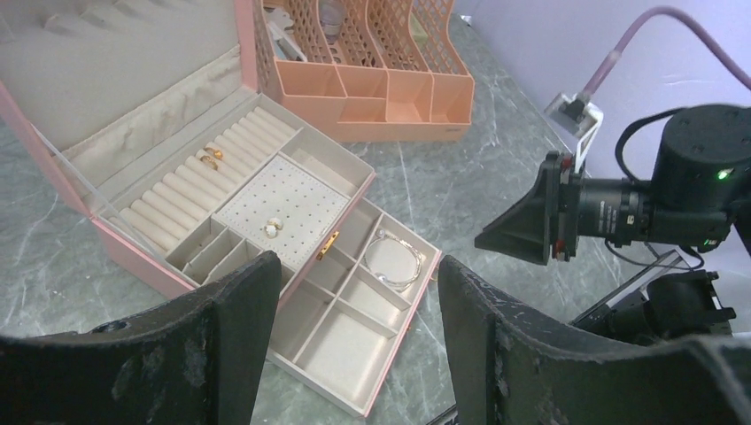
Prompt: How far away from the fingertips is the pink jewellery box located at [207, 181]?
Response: 29.1 cm

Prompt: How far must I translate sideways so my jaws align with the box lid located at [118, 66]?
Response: 19.8 cm to the left

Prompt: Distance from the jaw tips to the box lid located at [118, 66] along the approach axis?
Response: 19.6 cm

